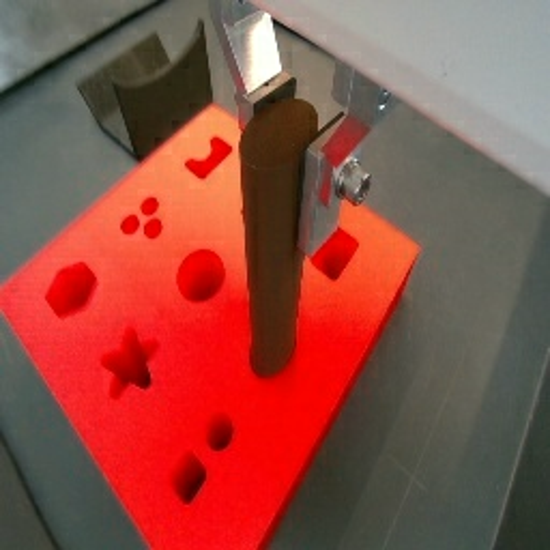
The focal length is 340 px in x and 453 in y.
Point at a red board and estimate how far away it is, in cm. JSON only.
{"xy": [280, 430], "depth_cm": 20.0}
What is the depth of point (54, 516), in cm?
22.5
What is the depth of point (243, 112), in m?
0.123
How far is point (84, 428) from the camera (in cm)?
20.1
